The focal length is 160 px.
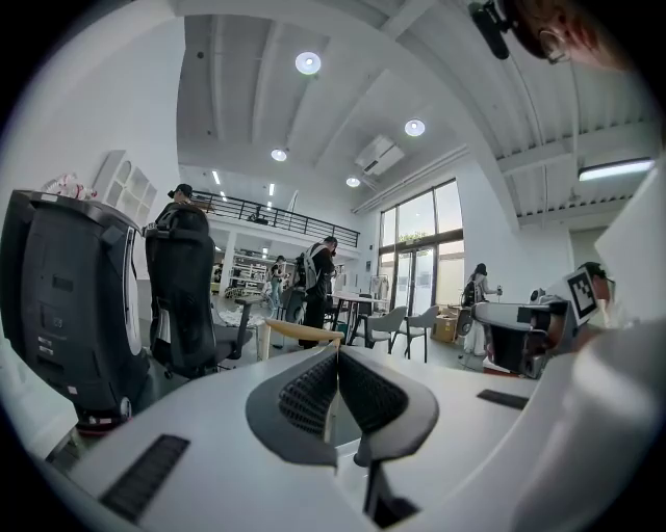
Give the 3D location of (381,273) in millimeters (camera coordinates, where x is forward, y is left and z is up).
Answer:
(5903, -1786, -222)

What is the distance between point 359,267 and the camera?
6.60 meters

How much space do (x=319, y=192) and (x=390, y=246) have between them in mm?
3669

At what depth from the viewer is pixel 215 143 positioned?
4122mm

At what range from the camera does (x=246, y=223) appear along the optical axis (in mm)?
4883

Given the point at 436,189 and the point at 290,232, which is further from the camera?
the point at 290,232

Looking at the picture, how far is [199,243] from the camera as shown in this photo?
0.53 meters

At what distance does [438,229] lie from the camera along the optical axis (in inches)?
160.63

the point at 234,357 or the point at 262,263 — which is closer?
the point at 234,357

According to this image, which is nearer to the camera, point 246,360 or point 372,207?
point 246,360

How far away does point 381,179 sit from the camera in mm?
5746

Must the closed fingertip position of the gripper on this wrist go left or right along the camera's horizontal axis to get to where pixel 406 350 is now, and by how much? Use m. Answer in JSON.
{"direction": "right", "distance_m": 1.098}

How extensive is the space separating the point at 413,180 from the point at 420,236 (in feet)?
6.12

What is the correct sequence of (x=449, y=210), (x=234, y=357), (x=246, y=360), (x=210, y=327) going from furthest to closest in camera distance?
(x=449, y=210) → (x=246, y=360) → (x=234, y=357) → (x=210, y=327)

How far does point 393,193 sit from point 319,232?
3.23 meters

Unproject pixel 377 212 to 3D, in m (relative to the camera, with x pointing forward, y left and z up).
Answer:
(6.276, -1.775, 2.339)

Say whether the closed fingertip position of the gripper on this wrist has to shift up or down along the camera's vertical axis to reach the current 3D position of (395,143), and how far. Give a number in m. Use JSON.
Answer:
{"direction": "up", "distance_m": 3.759}

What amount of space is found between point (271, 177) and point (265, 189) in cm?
70.7

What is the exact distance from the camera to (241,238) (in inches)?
206.14

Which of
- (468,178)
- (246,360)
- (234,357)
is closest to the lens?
(234,357)

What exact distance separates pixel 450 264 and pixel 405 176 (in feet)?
10.63

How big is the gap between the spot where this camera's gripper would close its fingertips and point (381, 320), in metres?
1.41

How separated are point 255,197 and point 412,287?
23.588 ft

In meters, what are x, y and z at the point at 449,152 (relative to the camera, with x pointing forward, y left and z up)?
(3.083, -3.047, 3.106)

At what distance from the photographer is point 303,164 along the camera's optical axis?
567.3cm

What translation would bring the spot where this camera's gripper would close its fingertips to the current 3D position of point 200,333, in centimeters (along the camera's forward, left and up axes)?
(45.8, 63.2, -24.9)

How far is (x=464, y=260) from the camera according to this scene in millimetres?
3069
